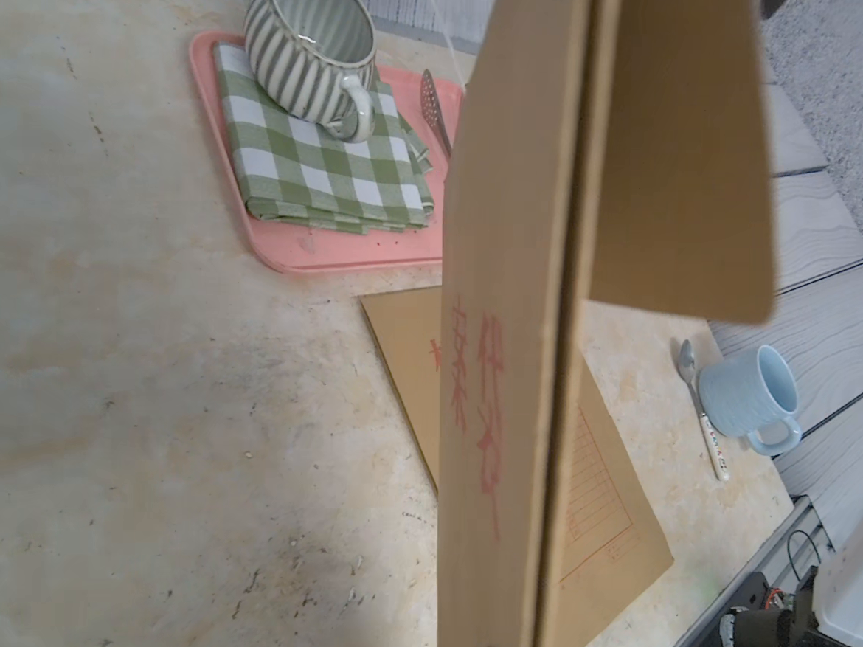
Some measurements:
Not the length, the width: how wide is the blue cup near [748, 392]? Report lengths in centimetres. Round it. approximately 12 centimetres
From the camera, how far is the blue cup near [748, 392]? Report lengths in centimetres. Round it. approximately 64 centimetres
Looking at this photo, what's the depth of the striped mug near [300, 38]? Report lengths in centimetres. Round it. approximately 38 centimetres
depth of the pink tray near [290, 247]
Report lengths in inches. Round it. approximately 16 inches
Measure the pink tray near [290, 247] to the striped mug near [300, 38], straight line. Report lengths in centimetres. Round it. approximately 15 centimetres
